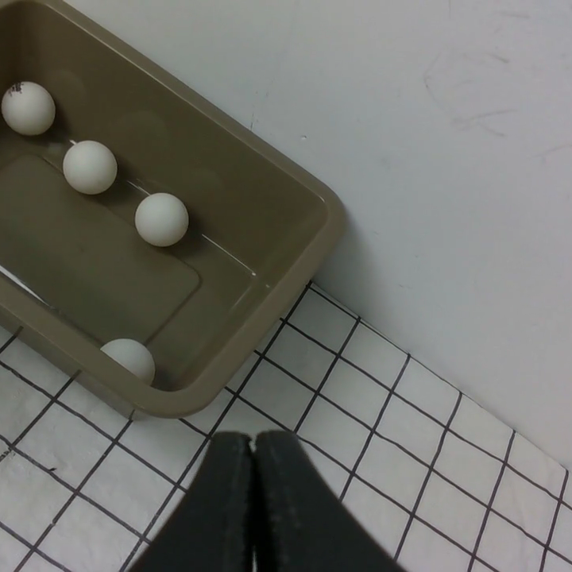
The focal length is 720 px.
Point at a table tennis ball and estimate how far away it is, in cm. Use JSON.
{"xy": [163, 217], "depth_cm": 52.7}
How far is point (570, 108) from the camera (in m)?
0.39
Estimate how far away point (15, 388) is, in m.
0.46
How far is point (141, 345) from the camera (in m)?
0.46
